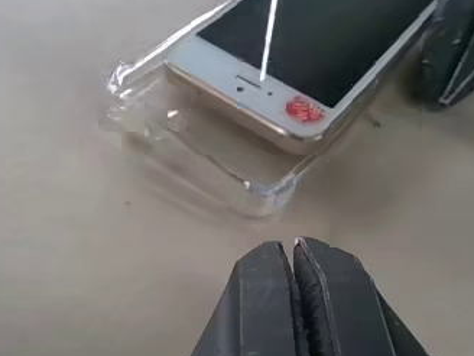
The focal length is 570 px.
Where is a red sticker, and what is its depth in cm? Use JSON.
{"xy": [305, 112], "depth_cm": 15.2}
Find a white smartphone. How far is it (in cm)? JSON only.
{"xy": [289, 57], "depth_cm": 16.5}
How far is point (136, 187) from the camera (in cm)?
13.9
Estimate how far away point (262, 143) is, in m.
0.152
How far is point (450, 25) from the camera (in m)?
0.170
